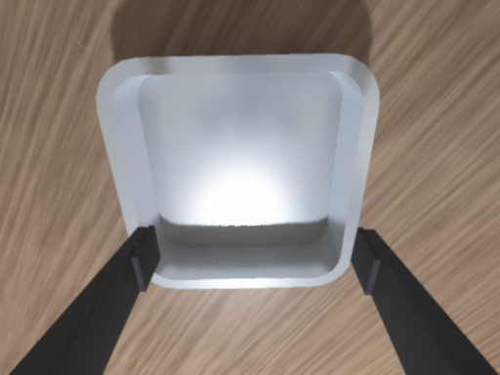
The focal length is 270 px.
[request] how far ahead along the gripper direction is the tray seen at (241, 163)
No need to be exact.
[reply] 87 millimeters
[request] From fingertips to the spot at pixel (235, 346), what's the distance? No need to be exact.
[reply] 212 millimeters
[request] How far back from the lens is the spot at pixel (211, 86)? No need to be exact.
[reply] 163 millimeters
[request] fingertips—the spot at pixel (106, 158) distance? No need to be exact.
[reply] 133 millimeters
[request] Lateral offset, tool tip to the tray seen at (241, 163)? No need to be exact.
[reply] 9 millimeters left
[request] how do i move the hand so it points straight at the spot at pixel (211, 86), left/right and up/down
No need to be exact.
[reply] 27 millimeters left, 46 millimeters up
